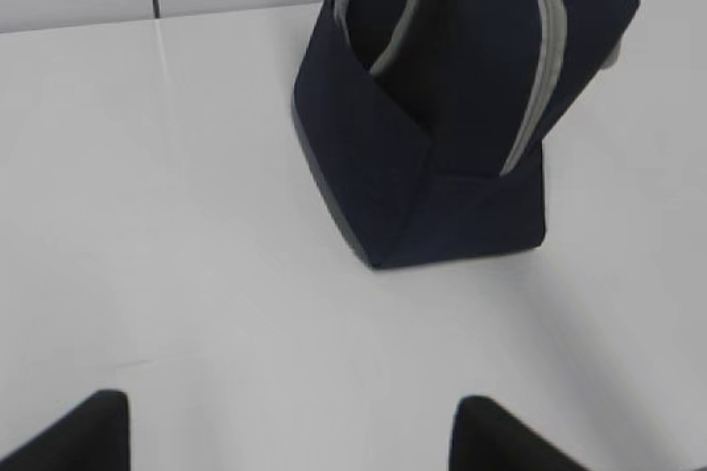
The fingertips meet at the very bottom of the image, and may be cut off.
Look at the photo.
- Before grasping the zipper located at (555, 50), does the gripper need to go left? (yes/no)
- No
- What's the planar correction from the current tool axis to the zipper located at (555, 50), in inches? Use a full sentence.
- Aligning the claw with the zipper located at (555, 50) in the gripper's own frame takes 5.7 in to the right and 2.7 in up.
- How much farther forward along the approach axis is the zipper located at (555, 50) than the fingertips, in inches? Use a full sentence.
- Counting only the direction the gripper points, the zipper located at (555, 50) is ahead of the jaw tips by 11.3 in.
